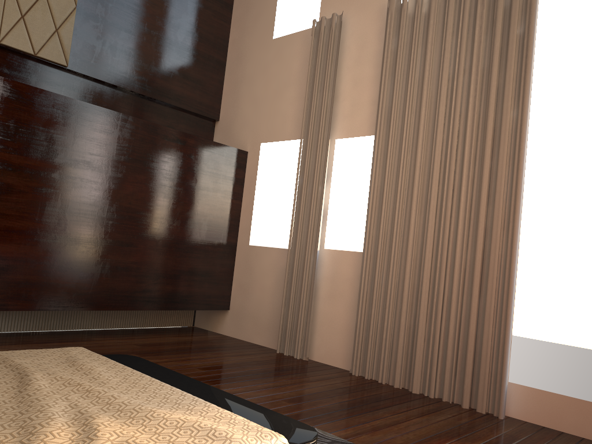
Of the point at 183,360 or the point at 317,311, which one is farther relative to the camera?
the point at 317,311

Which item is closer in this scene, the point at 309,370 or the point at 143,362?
the point at 143,362

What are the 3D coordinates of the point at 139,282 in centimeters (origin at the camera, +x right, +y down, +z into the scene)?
(-148, 57, 484)

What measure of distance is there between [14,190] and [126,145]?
1048 mm

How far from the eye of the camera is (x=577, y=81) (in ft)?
13.6

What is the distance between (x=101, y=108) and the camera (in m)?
4.51

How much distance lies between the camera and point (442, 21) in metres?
4.27

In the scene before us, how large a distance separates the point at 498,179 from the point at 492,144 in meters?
0.30

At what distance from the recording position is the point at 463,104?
404cm

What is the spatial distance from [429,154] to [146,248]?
273 cm

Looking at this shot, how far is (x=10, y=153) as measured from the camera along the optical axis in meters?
3.97

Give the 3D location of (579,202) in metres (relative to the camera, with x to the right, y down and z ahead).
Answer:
(2.22, -0.16, 4.02)

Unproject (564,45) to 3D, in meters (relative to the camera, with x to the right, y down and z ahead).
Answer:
(2.22, -1.46, 4.24)

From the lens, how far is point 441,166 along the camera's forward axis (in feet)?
13.5

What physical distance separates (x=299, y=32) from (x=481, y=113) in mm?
2385

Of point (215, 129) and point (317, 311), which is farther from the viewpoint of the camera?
point (215, 129)

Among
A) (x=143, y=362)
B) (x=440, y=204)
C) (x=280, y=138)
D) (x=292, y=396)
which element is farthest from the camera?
(x=280, y=138)

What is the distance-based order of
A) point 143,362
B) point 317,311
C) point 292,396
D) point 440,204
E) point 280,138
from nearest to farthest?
point 143,362 < point 292,396 < point 440,204 < point 317,311 < point 280,138

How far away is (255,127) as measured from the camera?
18.9ft

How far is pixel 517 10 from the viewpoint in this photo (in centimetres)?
379

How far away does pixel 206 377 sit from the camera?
147 inches

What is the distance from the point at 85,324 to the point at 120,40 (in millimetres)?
2882

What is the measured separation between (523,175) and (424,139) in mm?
860
